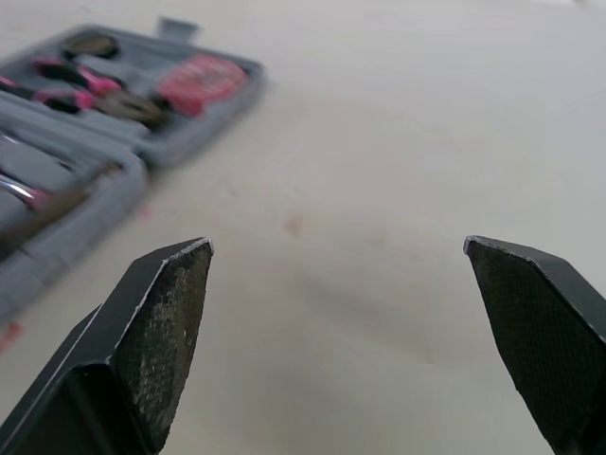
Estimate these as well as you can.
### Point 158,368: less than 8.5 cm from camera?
Yes.

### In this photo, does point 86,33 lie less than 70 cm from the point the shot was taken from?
Yes.

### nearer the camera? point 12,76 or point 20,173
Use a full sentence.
When point 12,76 and point 20,173 are compared by distance to the camera, the closer is point 20,173.

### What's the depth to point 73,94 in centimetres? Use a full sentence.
The camera sees point 73,94 at a depth of 25.2 cm.

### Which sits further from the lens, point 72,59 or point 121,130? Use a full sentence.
From the camera's viewpoint, the farther of point 121,130 and point 72,59 is point 72,59.

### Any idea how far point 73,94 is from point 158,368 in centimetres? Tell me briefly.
Straight-line distance, point 73,94 to point 158,368: 25.7 cm.

